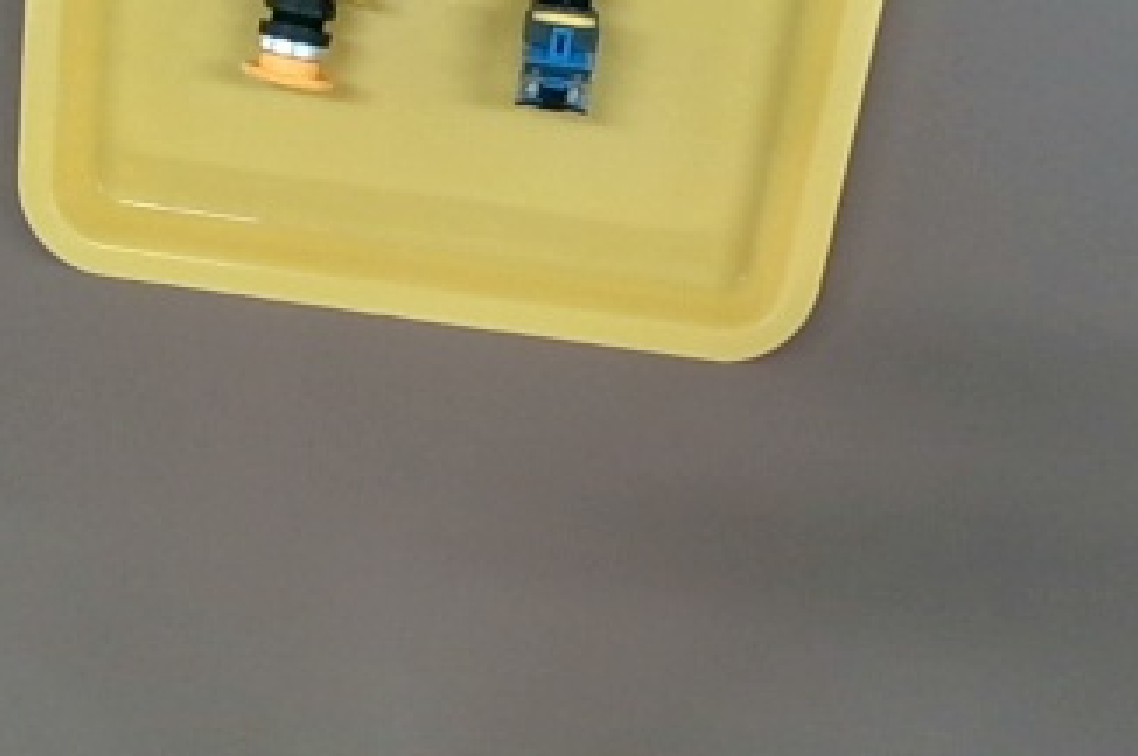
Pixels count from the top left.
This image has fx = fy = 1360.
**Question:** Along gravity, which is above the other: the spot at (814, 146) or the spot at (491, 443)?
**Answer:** The spot at (814, 146)

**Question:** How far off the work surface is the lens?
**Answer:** 57.0 cm

